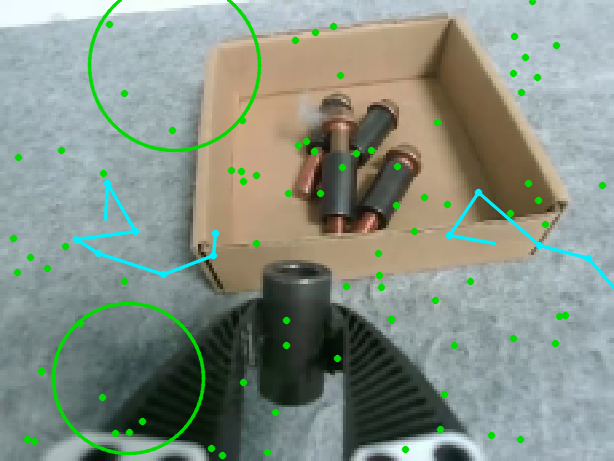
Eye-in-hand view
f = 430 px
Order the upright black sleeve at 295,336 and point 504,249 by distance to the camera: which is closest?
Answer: the upright black sleeve at 295,336
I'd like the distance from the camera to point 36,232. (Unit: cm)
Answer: 23.9 cm
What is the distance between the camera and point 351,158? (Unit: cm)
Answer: 22.6 cm
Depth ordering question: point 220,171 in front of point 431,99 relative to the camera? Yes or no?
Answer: yes
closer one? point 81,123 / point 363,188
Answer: point 363,188
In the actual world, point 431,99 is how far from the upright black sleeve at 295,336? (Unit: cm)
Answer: 22.0 cm
